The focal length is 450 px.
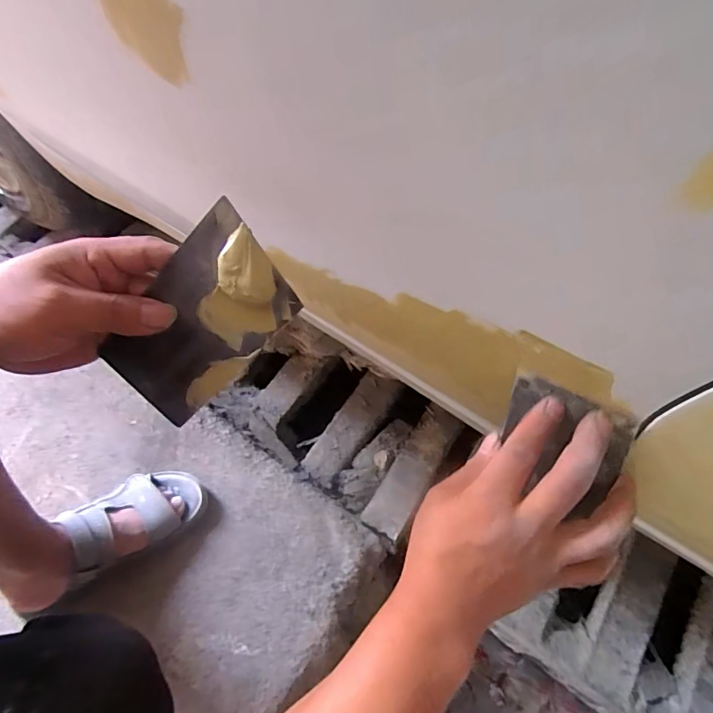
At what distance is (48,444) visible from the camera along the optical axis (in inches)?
27.65

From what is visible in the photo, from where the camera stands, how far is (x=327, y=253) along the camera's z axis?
344 mm

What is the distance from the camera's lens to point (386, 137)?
239 millimetres

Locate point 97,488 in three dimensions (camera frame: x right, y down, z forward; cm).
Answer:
(-38.5, 19.5, 66.9)

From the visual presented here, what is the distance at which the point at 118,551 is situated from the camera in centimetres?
56.1

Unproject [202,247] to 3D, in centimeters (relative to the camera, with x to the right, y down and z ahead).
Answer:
(-8.8, -6.2, 25.8)

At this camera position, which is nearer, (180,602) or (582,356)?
(582,356)

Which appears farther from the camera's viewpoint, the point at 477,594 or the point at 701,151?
the point at 477,594

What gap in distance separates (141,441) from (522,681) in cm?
69.8

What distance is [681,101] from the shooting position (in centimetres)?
14.1

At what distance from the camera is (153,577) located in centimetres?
61.0

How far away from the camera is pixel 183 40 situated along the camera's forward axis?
24.9 centimetres

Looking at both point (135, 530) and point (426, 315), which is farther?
point (135, 530)

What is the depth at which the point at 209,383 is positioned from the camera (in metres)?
0.288

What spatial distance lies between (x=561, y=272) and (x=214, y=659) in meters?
0.603

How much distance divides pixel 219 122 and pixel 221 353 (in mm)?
151

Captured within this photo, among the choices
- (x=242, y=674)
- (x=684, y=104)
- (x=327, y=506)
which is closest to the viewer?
(x=684, y=104)

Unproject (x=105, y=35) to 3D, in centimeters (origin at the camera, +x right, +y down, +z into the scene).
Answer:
(-16.1, -20.5, 28.8)

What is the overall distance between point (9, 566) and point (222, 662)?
10.59 inches

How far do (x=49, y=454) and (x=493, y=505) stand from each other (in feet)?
2.311

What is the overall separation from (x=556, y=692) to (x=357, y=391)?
0.548m

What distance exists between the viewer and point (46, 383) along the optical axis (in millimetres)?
757

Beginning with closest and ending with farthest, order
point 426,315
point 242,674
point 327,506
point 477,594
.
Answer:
point 477,594
point 426,315
point 242,674
point 327,506
